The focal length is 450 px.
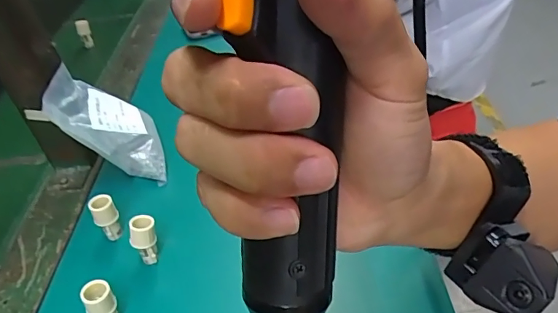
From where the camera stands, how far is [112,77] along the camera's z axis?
0.611 metres

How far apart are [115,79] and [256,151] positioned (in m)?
0.537

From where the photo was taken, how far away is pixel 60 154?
45.5 cm

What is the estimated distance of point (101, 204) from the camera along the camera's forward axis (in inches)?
14.78

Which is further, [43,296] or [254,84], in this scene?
[43,296]

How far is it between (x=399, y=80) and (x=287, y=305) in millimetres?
81

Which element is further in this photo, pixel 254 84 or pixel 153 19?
pixel 153 19

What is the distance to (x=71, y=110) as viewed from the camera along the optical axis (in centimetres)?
41.6

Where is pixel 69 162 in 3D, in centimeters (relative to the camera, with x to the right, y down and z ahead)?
(-21.5, 0.7, 46.2)

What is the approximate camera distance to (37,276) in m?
0.366

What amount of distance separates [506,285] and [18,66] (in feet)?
1.301

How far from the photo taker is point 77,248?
0.380 meters

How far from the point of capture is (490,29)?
807mm

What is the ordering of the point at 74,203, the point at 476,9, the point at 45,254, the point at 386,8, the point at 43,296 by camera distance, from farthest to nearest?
the point at 476,9 → the point at 74,203 → the point at 45,254 → the point at 43,296 → the point at 386,8

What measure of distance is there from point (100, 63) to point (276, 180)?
0.703 metres

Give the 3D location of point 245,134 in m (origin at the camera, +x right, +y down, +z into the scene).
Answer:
(-0.010, -0.006, 0.129)

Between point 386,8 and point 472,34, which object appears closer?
point 386,8

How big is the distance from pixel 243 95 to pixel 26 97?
1.185ft

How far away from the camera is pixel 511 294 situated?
19.7 cm

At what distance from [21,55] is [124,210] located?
167 mm

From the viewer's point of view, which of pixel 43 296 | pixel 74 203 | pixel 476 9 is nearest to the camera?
pixel 43 296

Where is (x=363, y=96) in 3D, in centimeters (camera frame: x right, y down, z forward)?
(2.7, -1.9, 14.1)

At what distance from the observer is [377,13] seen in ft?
0.382
